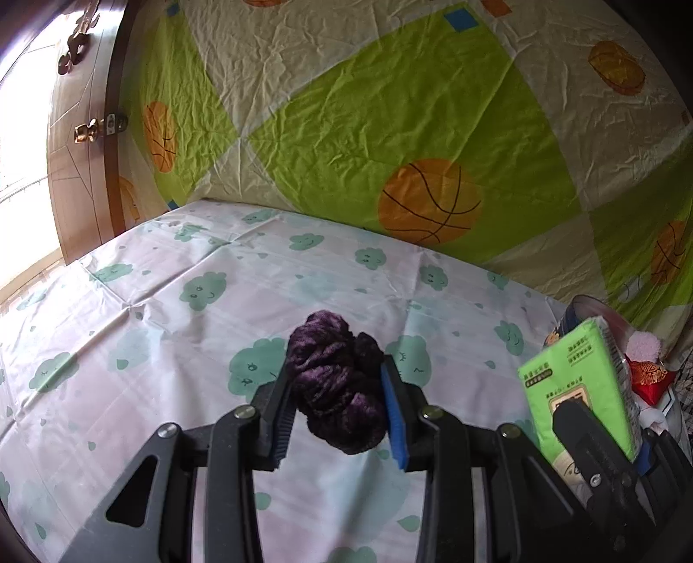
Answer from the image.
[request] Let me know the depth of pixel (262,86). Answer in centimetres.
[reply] About 30.6 cm
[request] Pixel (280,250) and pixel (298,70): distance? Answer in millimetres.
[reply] About 276 mm
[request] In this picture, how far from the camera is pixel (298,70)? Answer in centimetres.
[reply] About 27.9 cm
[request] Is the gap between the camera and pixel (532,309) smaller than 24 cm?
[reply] No
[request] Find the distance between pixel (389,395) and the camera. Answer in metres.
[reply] About 0.093 m
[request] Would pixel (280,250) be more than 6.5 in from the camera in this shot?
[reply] Yes
